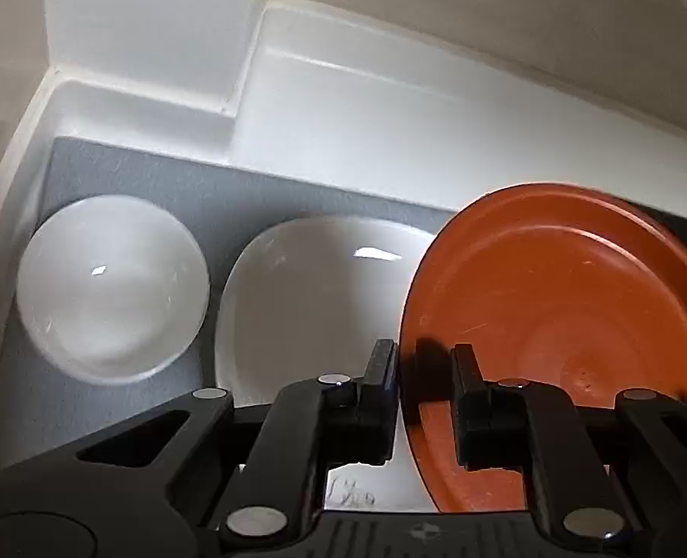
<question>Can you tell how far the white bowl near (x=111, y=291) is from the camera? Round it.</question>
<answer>It's roughly 0.31 metres from the lens.</answer>
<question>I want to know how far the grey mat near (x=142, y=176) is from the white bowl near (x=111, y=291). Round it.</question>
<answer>0.12 metres or so.</answer>
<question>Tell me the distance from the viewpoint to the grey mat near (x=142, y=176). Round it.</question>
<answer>I'd say 0.39 metres.</answer>
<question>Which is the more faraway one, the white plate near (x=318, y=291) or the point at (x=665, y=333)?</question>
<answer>Looks like the white plate near (x=318, y=291).</answer>
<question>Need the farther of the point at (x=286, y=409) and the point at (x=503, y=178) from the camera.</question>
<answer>Looks like the point at (x=503, y=178).</answer>
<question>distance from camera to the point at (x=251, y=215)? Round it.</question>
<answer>Around 0.41 metres.</answer>
